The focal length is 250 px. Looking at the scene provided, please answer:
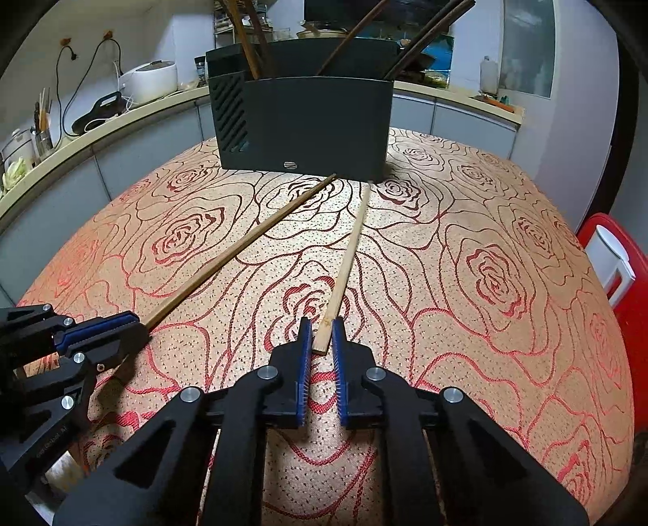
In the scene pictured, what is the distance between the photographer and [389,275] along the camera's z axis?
6.34 inches

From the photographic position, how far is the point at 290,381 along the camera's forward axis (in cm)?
7.9

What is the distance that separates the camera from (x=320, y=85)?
0.640 feet

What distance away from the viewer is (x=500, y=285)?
153 mm

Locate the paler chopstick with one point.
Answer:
(348, 251)

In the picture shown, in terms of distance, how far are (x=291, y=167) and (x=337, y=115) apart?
0.084 meters

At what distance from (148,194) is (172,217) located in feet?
0.328

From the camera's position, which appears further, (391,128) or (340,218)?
(391,128)

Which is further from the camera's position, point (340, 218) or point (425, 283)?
point (340, 218)

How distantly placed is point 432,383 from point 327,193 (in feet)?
0.627

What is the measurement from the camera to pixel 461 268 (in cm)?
16.6

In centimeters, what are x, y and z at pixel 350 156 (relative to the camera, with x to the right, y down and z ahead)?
(3.0, -11.5, 24.4)

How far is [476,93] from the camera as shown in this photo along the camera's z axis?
101.5 cm

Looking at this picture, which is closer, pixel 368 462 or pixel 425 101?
pixel 368 462

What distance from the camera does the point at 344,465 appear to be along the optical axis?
0.081 metres

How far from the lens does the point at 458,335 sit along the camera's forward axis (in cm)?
12.7

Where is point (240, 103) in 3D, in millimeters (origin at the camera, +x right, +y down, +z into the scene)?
(-91, -181, 226)

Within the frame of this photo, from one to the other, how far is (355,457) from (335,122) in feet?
0.866

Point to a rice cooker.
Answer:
(150, 81)
